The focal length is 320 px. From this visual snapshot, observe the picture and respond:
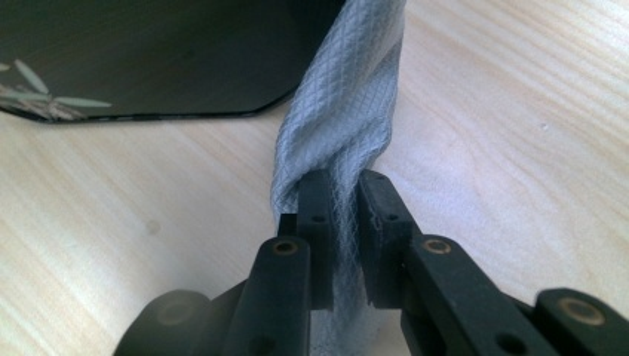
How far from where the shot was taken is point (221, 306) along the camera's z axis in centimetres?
6.0

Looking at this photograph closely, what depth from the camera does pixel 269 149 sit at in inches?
5.27

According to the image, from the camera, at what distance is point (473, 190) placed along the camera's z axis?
0.123 meters

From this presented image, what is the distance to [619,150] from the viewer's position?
0.119 metres

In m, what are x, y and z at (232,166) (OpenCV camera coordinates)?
(-0.034, -0.004, 0.134)

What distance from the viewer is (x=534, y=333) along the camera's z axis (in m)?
0.047

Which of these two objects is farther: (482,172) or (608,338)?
(482,172)

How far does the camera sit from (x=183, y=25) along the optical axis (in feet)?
0.309

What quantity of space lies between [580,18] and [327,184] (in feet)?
0.421

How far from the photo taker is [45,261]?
136mm

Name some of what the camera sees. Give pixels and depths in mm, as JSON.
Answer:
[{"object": "grey checked cloth", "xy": [349, 111], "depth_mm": 97}]

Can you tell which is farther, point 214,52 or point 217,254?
point 217,254

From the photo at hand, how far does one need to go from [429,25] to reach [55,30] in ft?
0.434

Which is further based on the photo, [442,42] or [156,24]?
[442,42]

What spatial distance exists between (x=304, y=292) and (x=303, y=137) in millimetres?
51

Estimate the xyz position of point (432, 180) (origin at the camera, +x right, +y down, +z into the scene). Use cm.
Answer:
(4.6, 0.1, 12.5)

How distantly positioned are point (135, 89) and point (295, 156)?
2.84 inches

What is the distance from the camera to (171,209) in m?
0.134
